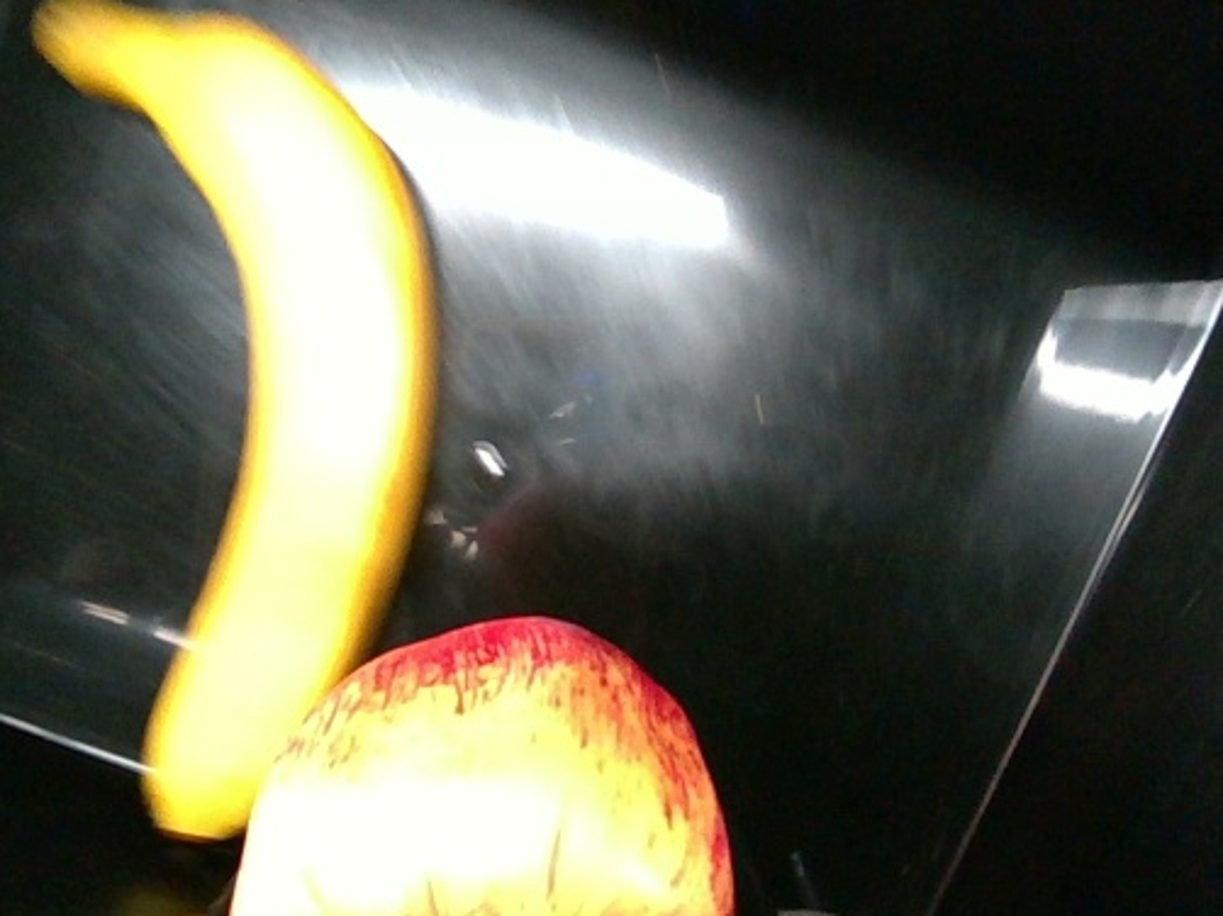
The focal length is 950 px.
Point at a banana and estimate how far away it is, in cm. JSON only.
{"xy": [308, 198], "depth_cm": 19.3}
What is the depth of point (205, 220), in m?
0.228
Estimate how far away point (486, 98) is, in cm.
22.0
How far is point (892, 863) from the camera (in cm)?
25.1
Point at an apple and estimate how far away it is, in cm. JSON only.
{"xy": [488, 875], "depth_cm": 10.4}
